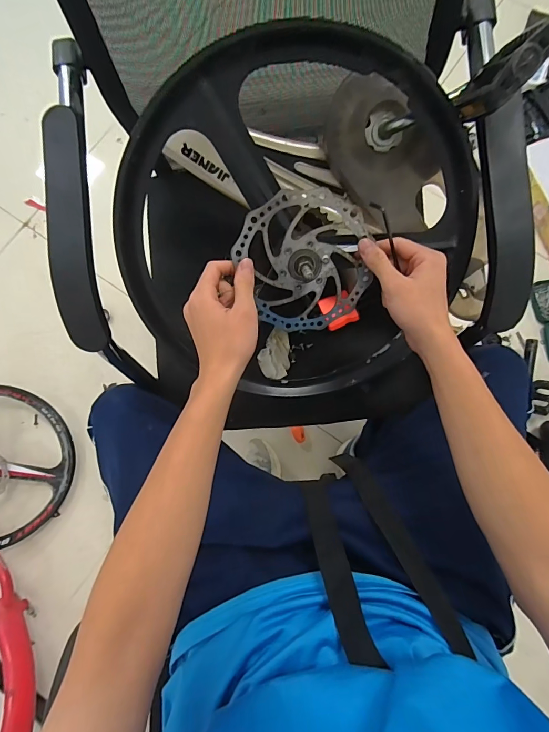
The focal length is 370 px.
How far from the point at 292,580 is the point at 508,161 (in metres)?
0.52

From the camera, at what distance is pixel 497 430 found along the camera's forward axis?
332 millimetres

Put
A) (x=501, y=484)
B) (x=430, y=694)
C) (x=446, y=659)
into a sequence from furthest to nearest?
1. (x=501, y=484)
2. (x=446, y=659)
3. (x=430, y=694)

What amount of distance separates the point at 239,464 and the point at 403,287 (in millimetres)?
323

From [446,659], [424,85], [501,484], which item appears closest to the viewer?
[446,659]

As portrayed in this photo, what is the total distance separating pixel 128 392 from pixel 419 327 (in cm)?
40.0

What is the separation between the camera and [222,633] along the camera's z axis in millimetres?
388

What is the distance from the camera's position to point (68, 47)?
17.77 inches

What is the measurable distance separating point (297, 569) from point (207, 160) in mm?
516

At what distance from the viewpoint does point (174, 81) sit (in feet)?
1.12

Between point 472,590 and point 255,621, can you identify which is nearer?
point 255,621

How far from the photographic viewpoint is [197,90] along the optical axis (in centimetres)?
35.0

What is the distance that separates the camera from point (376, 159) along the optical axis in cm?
44.1

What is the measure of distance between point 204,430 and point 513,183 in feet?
1.37

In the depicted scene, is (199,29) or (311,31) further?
(199,29)

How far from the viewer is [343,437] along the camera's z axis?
1.00 metres

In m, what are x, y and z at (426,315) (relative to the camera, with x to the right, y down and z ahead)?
(0.149, -0.050, 0.358)

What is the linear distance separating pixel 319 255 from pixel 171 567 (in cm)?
32.6

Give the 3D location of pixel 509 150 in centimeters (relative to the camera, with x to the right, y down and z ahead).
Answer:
(25.3, -23.1, 39.2)

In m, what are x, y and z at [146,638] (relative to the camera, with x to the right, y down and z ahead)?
(-0.093, 0.199, 0.267)

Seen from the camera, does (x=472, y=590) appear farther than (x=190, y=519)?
Yes

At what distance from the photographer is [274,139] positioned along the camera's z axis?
0.46 metres

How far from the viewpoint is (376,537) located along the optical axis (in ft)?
1.44
